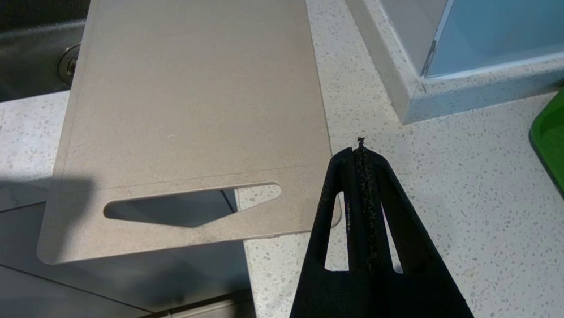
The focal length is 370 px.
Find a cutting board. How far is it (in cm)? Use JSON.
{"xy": [194, 117], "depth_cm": 35.3}
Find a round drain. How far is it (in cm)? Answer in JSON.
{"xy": [61, 67], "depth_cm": 66.5}
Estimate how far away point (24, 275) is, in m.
0.546
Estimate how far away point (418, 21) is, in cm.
30.2
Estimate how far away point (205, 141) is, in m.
0.341
